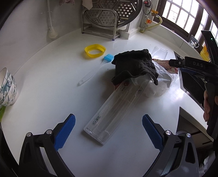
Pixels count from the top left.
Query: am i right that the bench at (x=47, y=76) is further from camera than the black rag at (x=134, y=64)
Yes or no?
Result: Yes.
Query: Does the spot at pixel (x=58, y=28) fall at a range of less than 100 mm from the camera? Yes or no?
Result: No.
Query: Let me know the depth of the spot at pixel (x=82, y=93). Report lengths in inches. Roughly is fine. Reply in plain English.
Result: Measured from the camera, the spot at pixel (x=82, y=93) is 8 in away.
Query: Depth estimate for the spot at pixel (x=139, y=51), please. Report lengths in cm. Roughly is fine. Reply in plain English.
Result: The z-distance from the camera to the spot at pixel (x=139, y=51) is 17 cm.
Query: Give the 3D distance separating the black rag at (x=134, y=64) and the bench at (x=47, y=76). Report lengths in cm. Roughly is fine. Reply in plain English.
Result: The Euclidean distance from the black rag at (x=134, y=64) to the bench at (x=47, y=76) measures 26 cm.
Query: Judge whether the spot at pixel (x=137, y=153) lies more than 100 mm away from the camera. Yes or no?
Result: Yes.
